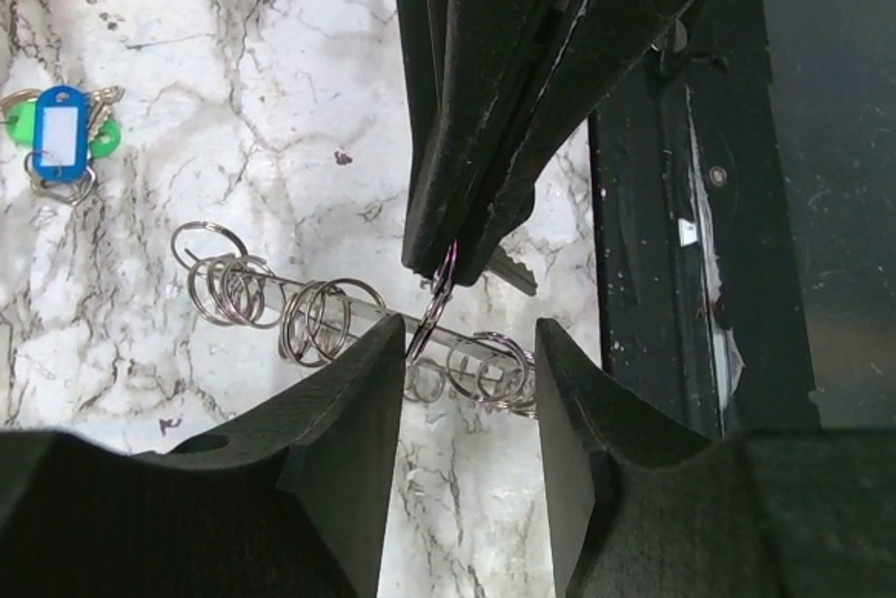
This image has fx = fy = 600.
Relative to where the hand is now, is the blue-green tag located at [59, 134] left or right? left
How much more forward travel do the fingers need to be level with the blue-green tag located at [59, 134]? 5.7 inches
